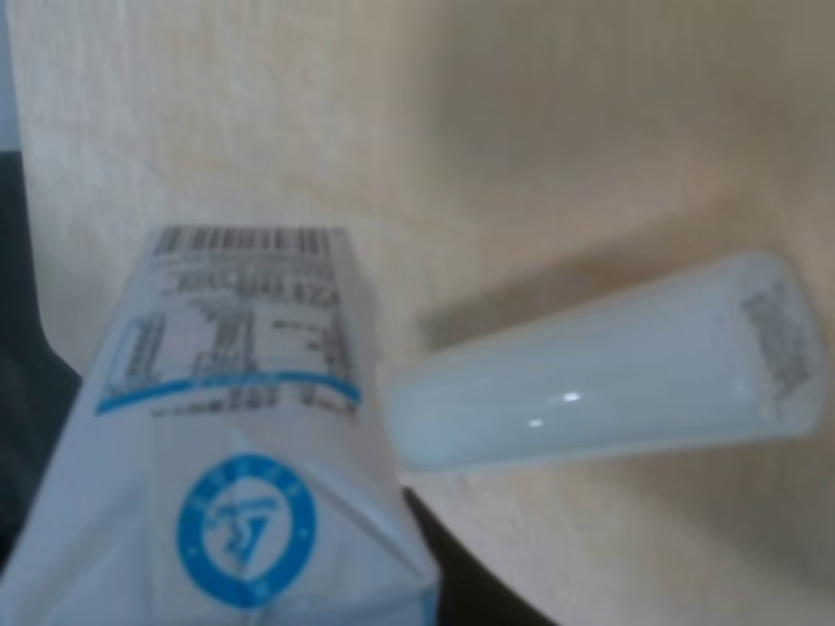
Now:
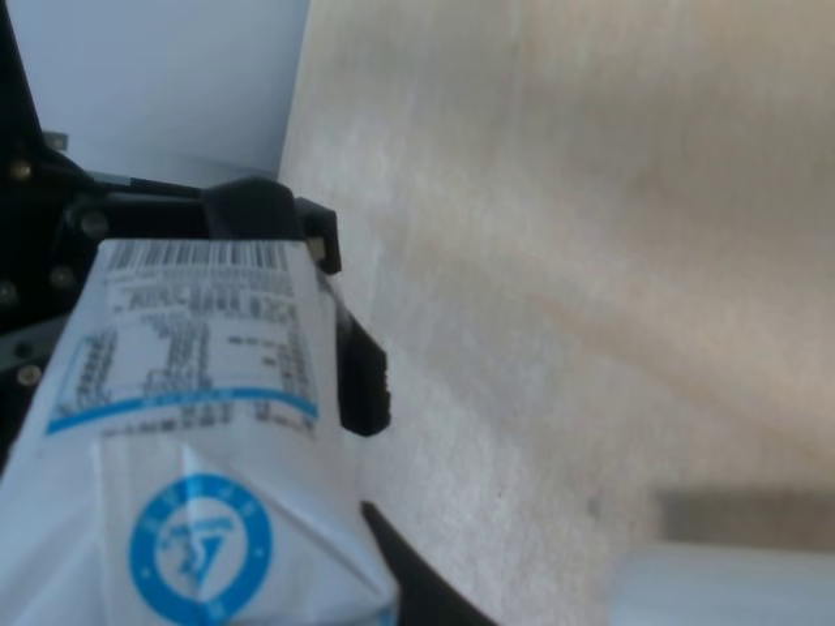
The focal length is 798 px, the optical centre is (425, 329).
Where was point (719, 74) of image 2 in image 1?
out of view
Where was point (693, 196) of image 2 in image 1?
[372, 71]
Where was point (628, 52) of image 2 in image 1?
out of view
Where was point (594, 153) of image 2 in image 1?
[287, 54]
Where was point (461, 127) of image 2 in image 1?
[171, 60]
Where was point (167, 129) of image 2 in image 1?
out of view
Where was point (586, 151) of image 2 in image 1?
[281, 55]
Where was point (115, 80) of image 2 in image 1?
out of view
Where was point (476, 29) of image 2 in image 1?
out of view
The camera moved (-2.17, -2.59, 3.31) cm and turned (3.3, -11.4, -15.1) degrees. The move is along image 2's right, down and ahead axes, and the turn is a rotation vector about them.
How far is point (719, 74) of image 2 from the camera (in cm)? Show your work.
In image 1: out of view, so can't triangulate
Depth ≈ 22.8 cm
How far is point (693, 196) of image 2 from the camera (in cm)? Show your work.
In image 1: (372, 71)
Lens distortion: small
Without the rotation = (372, 71) rotated by (-3.3, 11.4, 15.1) degrees = (593, 133)
Shift in x = 593 − 693 = -100 px
Pixels from centre = 593 − 425 = 168 px
Depth = (focal length × move right − pixels from centre × move ahead) / shift = (798 × (-2.17) − 168 × 3.31) / (-100) = (-1731.66 − 556.08) / (-100) = -2287.74 / (-100) = 22.9 cm
